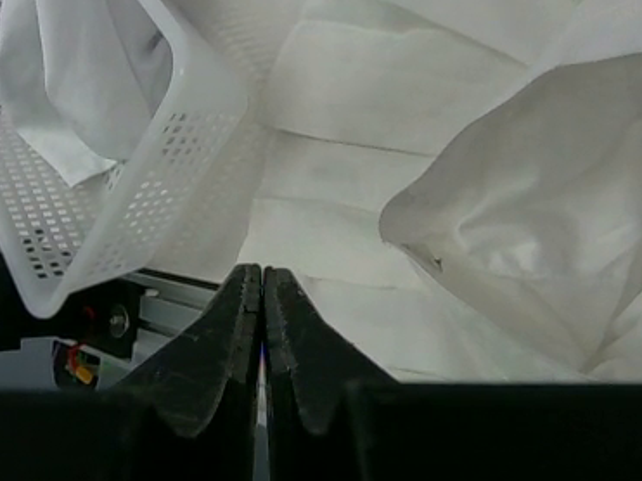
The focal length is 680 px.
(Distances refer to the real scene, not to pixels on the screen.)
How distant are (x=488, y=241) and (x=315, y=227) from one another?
0.647ft

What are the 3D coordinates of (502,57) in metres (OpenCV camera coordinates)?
(0.103, -0.104, 0.390)

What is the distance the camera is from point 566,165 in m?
0.291

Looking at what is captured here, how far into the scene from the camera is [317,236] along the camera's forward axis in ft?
1.579

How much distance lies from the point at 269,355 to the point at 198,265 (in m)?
0.471

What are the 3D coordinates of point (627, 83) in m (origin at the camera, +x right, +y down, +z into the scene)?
(0.108, -0.056, 0.245)

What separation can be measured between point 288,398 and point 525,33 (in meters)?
0.315

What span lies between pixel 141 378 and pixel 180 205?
47.3cm

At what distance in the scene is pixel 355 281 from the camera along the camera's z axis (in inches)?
17.97

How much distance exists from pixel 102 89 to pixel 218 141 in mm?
98

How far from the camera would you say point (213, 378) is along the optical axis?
3.35 inches

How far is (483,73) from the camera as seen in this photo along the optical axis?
0.400 m

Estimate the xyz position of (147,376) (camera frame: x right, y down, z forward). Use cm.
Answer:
(-2.2, 1.7, 8.5)

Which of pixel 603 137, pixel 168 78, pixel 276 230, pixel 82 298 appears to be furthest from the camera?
pixel 82 298

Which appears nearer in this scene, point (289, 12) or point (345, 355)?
point (345, 355)

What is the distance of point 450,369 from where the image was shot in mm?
378

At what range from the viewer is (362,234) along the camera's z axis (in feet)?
1.498

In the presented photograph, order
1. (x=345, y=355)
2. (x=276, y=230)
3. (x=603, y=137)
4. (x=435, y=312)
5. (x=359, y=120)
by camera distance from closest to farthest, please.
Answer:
(x=345, y=355) < (x=603, y=137) < (x=435, y=312) < (x=359, y=120) < (x=276, y=230)

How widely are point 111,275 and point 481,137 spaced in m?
0.373

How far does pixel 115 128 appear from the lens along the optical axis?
0.518 m

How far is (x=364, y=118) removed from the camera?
0.454 meters

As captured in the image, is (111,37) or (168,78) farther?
(168,78)

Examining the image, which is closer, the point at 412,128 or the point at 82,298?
the point at 412,128
